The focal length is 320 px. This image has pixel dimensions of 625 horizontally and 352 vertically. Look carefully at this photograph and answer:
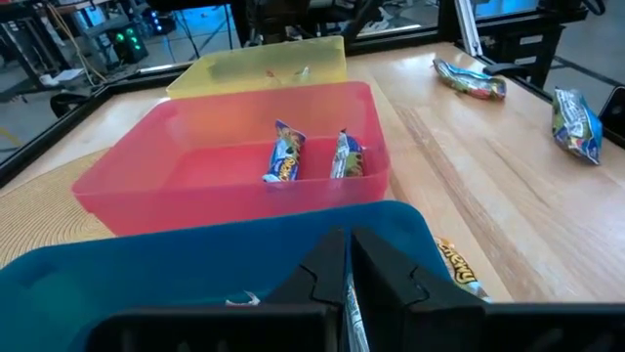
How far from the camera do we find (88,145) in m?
0.513

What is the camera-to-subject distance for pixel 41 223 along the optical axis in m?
0.359

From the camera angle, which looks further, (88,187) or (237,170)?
(237,170)

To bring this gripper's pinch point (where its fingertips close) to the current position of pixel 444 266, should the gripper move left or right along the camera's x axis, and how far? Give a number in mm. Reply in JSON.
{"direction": "right", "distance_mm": 56}

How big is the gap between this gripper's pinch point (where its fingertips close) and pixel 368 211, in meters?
0.095

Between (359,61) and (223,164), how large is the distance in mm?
395

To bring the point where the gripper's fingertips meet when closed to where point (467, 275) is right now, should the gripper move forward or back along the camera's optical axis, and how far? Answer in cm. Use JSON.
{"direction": "forward", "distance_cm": 9.8}

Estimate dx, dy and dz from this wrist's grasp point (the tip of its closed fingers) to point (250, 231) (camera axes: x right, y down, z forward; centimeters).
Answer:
(-5.2, 1.4, 9.5)

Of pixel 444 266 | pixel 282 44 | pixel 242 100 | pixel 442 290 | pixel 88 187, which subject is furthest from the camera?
pixel 282 44

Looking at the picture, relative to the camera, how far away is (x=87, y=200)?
0.837 feet

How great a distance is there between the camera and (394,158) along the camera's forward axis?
14.05 inches

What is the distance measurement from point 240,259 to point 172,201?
0.261 feet

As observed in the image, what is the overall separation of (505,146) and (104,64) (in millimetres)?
4819

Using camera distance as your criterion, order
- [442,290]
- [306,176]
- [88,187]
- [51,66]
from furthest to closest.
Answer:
[51,66] → [306,176] → [88,187] → [442,290]

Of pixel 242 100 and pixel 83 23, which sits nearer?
pixel 242 100

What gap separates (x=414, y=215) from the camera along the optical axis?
19.0 cm

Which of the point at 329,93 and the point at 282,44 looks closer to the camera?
the point at 329,93

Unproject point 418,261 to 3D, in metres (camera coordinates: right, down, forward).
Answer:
(0.062, 0.049, 0.189)

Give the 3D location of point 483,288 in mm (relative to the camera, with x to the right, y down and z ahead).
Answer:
(118, 76, 220)

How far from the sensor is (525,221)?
26.1cm

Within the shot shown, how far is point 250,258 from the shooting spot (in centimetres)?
21.5

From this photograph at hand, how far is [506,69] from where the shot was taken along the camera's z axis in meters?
0.499

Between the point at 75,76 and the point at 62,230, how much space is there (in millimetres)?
4453

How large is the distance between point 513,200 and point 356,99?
0.196 m

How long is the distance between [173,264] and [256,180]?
0.521ft

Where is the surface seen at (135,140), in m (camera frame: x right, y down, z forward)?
(-0.195, -0.043, 0.341)

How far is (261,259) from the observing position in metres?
0.215
